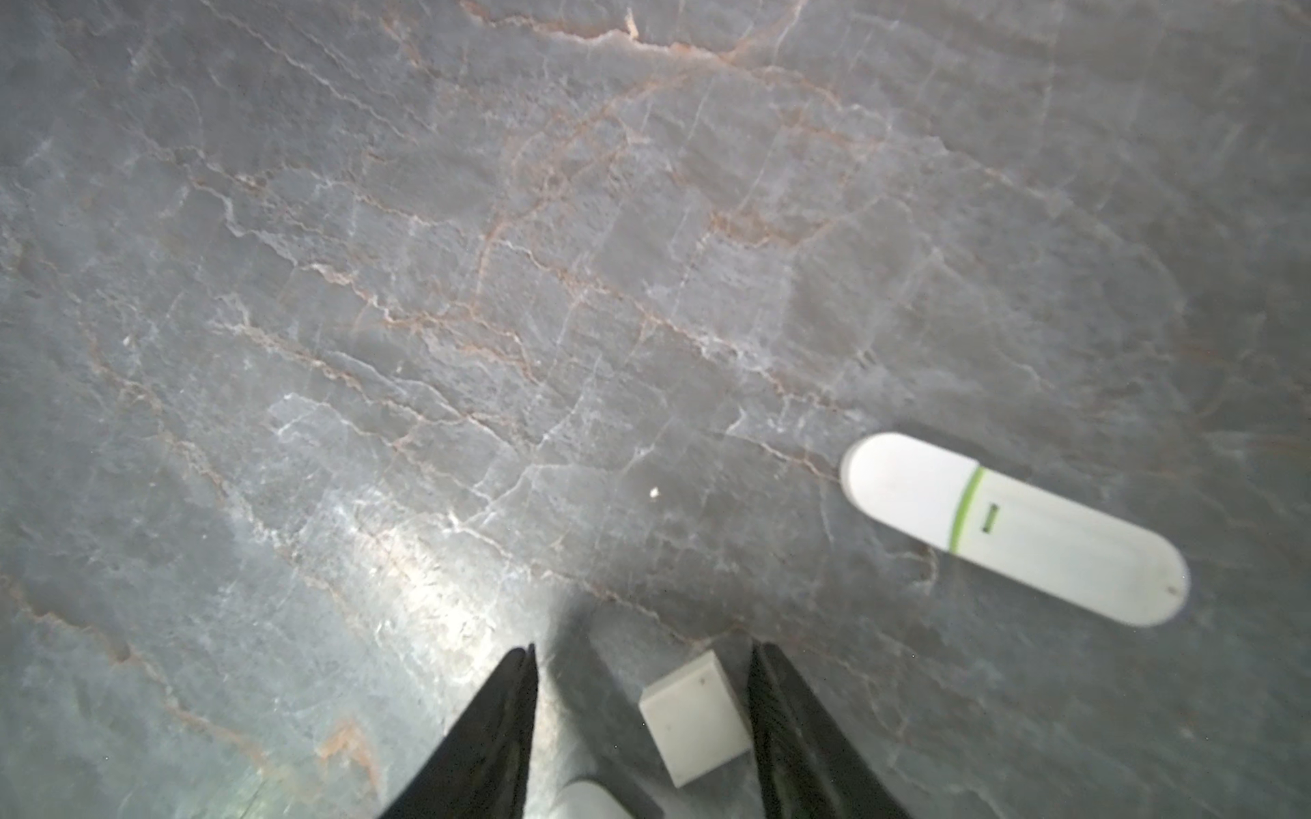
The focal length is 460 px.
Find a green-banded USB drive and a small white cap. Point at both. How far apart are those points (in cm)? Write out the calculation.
Green-banded USB drive: pixel (1015, 527), depth: about 8.6 cm
Small white cap: pixel (695, 715), depth: about 9.3 cm
Difference across the image: about 7.0 cm
Depth difference = 9.3 - 8.6 = 0.7 cm
Distance = sqrt(difference across the image^2 + depth difference^2) = sqrt(7.0^2 + 0.7^2) = 7.0 cm
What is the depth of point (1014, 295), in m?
0.10
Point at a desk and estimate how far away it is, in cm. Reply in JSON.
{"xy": [497, 319], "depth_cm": 11.3}
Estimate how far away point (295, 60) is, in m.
0.13
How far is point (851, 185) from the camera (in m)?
0.10
